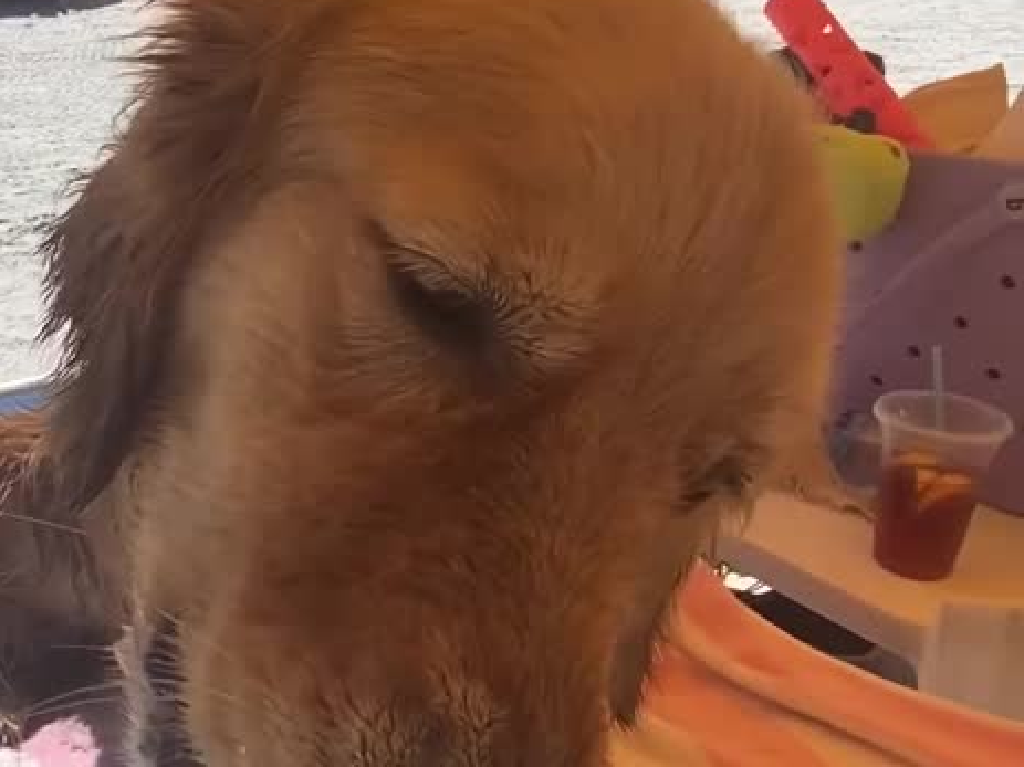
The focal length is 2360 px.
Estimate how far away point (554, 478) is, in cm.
111.2
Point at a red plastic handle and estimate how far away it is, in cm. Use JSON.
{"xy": [839, 65], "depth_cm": 166.3}
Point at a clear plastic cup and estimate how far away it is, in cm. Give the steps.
Position in the image: (932, 478)
Opposite edges: (907, 578), (952, 394)
Span in pixels = sqrt((952 - 907)**2 + (578 - 394)**2) = 189 px
Actual span ~ 12.2 cm
Depth = focal length * actual span / span in pixels = 2360 * 12.2 / 189 = 152.3 cm
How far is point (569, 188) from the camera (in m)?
1.091
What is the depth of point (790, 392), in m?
1.168
